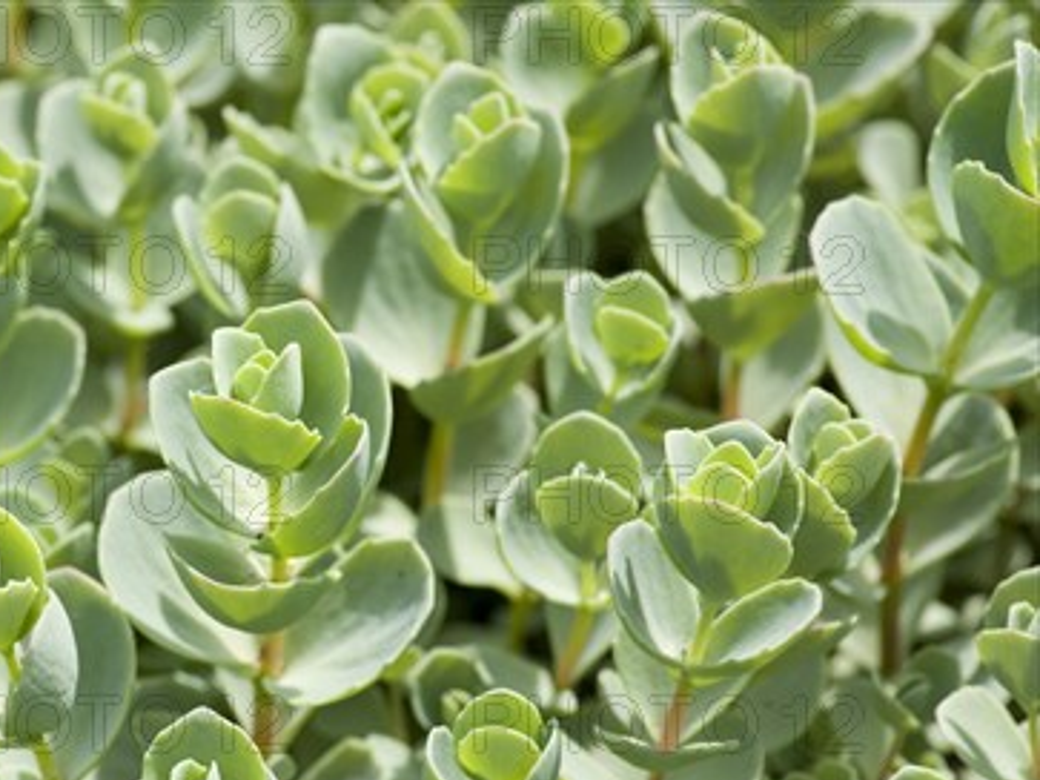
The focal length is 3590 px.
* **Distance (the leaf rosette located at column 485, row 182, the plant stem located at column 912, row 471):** 0.064 meters
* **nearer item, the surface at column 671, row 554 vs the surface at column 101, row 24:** the surface at column 671, row 554
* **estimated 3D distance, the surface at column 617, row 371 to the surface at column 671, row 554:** 0.045 meters
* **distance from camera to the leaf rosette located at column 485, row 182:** 0.425 meters
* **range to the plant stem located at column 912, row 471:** 0.435 meters
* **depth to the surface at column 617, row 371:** 0.424 meters
